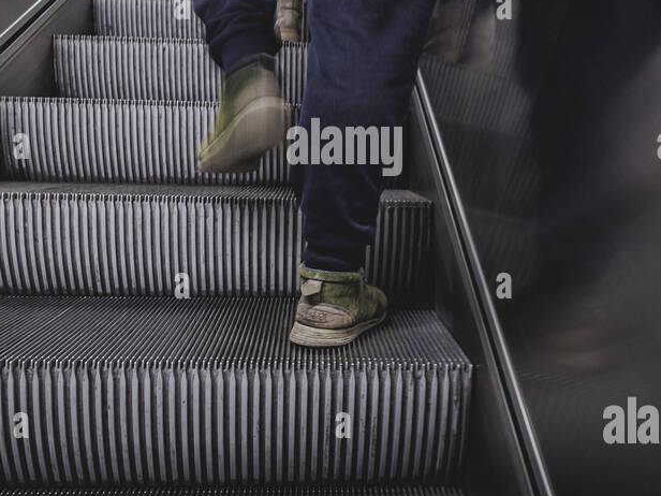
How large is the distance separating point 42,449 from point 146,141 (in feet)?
2.70

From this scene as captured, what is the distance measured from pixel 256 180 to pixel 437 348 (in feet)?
2.27

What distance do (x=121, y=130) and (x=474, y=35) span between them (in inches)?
30.8

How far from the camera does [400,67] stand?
3.82 ft

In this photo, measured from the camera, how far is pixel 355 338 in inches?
47.0

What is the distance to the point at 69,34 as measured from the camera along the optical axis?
221 cm

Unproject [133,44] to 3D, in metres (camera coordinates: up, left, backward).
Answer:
(0.54, 0.52, -2.06)

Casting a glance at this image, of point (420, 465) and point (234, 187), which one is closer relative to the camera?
point (420, 465)

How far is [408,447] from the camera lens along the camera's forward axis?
3.56 ft

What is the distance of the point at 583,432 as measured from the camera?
0.81 meters

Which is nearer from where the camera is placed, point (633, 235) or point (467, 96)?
point (633, 235)

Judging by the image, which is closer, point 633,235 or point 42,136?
point 633,235

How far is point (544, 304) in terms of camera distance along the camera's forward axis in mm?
941

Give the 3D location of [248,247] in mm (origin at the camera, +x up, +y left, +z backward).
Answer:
(2, 144, -1394)

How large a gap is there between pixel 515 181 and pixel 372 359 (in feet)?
1.04

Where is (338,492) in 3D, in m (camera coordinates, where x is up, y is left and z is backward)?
(-0.32, -0.01, -1.07)

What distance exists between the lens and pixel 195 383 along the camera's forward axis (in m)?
1.06

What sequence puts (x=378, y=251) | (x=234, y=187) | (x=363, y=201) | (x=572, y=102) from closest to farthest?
(x=572, y=102) → (x=363, y=201) → (x=378, y=251) → (x=234, y=187)

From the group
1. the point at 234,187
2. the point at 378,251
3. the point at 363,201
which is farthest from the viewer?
the point at 234,187

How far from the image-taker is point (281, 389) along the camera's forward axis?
1.07 metres

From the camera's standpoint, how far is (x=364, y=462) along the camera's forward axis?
1084mm

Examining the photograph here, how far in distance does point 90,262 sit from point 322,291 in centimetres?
46

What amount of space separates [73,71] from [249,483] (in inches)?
56.0
